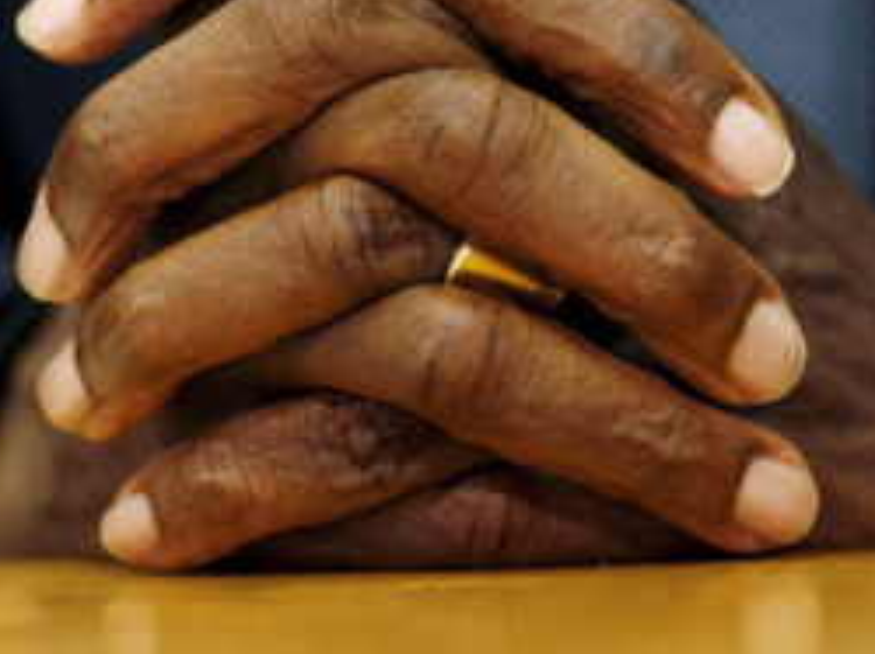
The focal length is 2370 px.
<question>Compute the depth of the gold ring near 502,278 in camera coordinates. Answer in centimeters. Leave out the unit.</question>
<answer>33.1</answer>
